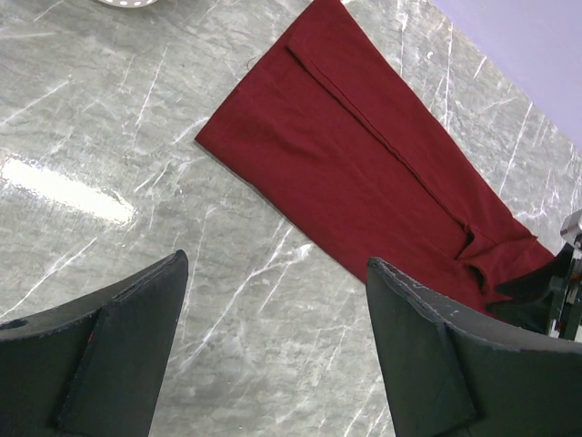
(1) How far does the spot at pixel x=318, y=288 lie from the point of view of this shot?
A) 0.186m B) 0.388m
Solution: B
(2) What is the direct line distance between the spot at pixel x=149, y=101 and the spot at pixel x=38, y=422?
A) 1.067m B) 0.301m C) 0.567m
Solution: B
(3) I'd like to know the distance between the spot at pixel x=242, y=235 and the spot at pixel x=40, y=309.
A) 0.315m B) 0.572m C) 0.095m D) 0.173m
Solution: D
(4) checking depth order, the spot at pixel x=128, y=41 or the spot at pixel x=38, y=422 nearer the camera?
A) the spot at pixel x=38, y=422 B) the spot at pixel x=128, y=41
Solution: A
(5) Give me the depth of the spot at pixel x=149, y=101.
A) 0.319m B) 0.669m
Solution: A
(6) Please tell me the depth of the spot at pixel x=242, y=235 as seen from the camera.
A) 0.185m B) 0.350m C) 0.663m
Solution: B
